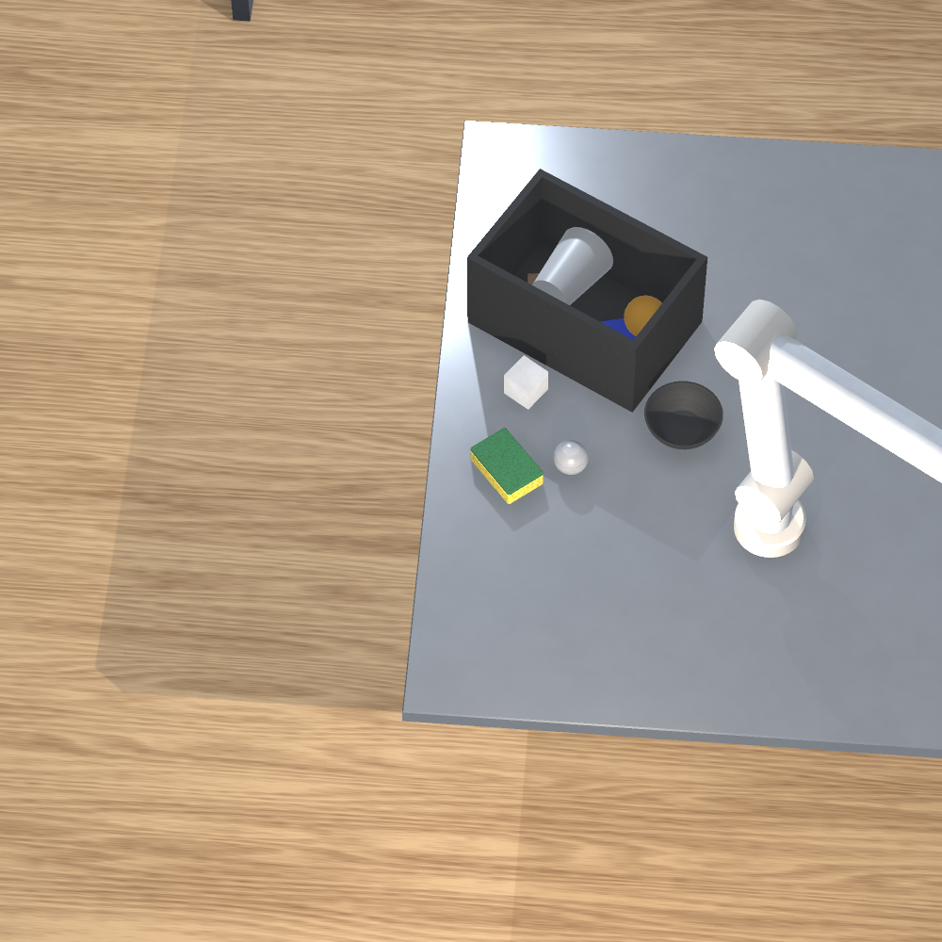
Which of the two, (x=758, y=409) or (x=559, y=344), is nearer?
(x=758, y=409)

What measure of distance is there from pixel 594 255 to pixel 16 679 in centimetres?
135.6

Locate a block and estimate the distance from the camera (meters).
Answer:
(526,381), 5.230 meters

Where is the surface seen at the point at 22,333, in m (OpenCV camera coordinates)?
(-0.816, -0.249, 6.322)

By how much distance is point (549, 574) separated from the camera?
5106mm

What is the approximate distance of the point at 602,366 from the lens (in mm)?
5208

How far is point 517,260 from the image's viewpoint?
537.0cm

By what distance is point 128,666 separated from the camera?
234.34 inches

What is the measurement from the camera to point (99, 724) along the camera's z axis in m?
5.892

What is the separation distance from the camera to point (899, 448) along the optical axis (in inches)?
185.52

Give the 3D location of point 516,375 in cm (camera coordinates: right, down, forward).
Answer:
(6.9, -14.4, 523.6)

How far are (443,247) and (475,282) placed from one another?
3.889ft

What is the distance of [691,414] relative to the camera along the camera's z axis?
5.248 metres

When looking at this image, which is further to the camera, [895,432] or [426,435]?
[426,435]

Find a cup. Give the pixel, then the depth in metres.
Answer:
(575,265), 5.257 metres

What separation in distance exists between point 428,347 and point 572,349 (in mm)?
1105

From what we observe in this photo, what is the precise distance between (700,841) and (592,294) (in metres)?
0.991

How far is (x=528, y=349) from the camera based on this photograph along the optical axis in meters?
5.299

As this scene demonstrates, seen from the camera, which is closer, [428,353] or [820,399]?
[820,399]
